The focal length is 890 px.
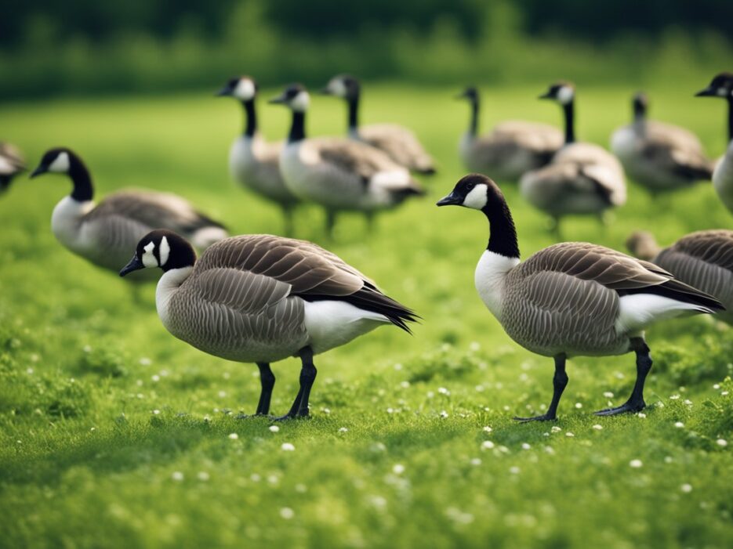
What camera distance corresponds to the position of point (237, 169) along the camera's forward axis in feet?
59.9

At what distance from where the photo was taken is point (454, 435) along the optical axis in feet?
27.5

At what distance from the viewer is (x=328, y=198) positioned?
1710 cm

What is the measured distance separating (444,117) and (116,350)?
1968 cm

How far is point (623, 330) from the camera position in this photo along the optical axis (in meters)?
9.11

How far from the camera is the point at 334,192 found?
1702cm

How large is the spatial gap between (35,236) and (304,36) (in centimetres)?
2301

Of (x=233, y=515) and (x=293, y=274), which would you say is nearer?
(x=233, y=515)

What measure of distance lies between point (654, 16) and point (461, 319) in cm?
2946

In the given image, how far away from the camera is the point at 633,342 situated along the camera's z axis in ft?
30.8

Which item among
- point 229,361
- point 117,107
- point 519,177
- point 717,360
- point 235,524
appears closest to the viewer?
point 235,524

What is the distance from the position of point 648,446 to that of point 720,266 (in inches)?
146

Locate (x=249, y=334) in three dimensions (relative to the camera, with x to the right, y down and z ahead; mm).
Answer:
(-1240, 633, 9474)

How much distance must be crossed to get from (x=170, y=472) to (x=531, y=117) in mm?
23607

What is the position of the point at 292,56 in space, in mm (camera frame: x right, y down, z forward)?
(-3141, -9195, 37628)

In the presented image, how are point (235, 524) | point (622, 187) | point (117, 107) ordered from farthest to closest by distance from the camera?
1. point (117, 107)
2. point (622, 187)
3. point (235, 524)

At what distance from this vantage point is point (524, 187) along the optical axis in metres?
16.3

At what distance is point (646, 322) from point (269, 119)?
24827mm

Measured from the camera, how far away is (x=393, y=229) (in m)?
18.6

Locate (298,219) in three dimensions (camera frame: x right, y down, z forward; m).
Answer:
(-1.48, -1.20, 19.42)

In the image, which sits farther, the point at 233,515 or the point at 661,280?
the point at 661,280

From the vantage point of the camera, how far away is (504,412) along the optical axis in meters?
10.3
